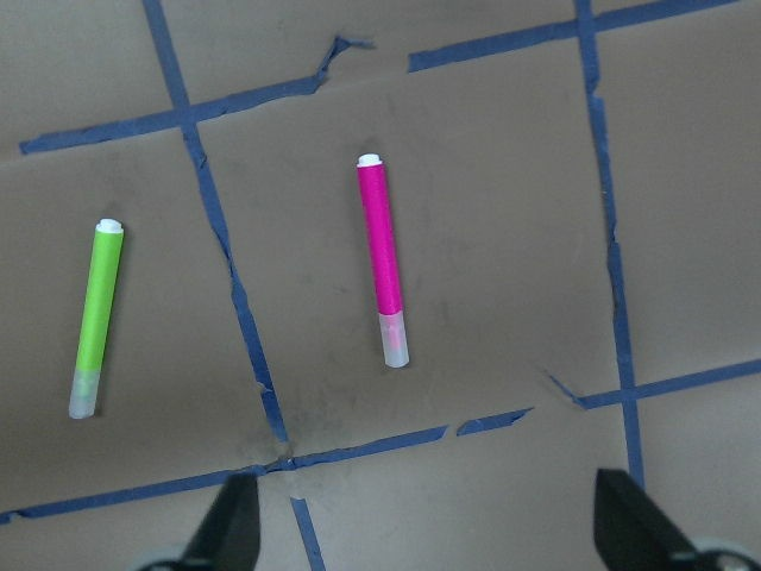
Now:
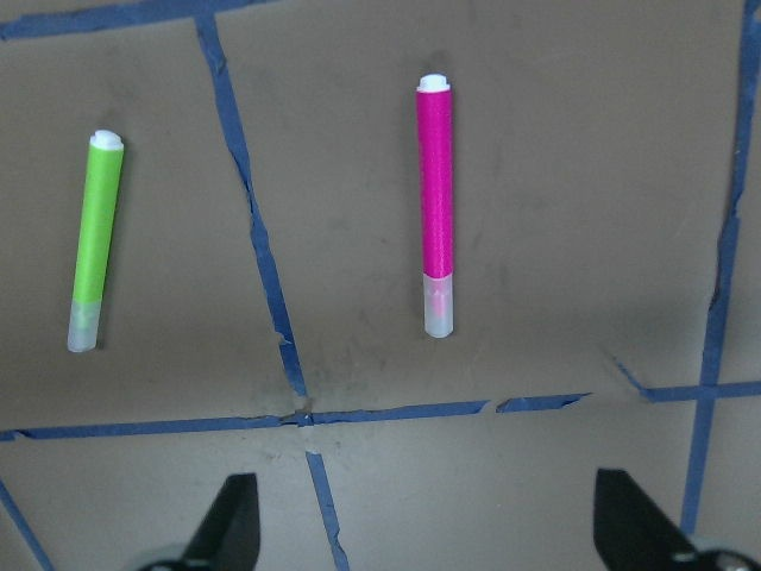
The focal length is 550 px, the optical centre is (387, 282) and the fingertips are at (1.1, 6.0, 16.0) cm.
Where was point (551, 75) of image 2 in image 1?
[456, 148]
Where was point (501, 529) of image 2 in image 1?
[476, 556]
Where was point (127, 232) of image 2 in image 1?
[125, 304]
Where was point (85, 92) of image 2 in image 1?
[91, 190]
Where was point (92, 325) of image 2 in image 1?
[92, 392]
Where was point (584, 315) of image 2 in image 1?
[515, 337]
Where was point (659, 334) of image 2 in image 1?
[579, 347]
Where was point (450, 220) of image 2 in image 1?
[395, 266]
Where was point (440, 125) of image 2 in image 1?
[378, 191]
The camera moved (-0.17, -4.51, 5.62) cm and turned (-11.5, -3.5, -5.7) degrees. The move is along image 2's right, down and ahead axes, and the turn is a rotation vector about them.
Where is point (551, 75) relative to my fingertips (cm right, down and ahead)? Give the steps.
Same point in image 1: (456, 148)
Lens distortion: small
Corrected for the turn = (456, 148) rotated by (11.5, 3.5, 5.7) degrees = (517, 31)
Parallax in y = 31 - 75 = -44 px
Pixels from centre = 31 - 282 = -251 px
Depth = (focal length * move down - pixels from centre * move ahead) / parallax = (550 * (-4.51) - (-251) * 5.62) / (-44) = (-2480.5 - (-1410.62)) / (-44) = -1069.88 / (-44) = 24.3 cm
Right of the camera = (x - centre x) * depth / focal length = (551 - 387) * 24.3 / 550 = 7.2 cm
Down from the camera = (y - centre y) * depth / focal length = (75 - 282) * 24.3 / 550 = -9.1 cm
Offset = (right, down, depth) - fingertips = (7.2, -9.1, 24.3) - (1.1, 6.0, 16.0) = (6.1, -15.1, 8.3) cm
Between the fingers? no
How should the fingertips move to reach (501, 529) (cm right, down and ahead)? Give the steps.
Same point in image 1: (476, 556)
Lens distortion: small
Corrected for the turn = (476, 556) rotated by (11.5, 3.5, 5.7) degrees = (482, 440)
Parallax in y = 440 - 529 = -89 px
Pixels from centre = 440 - 282 = 158 px
Depth = (focal length * move down - pixels from centre * move ahead) / parallax = (550 * (-4.51) - 158 * 5.62) / (-89) = (-2480.5 - 887.96) / (-89) = -3368.46 / (-89) = 37.8 cm
Right of the camera = (x - centre x) * depth / focal length = (501 - 387) * 37.8 / 550 = 7.8 cm
Down from the camera = (y - centre y) * depth / focal length = (529 - 282) * 37.8 / 550 = 17.0 cm
Offset = (right, down, depth) - fingertips = (7.8, 17.0, 37.8) - (1.1, 6.0, 16.0) = (6.7, 11.0, 21.8) cm
Between the fingers? no
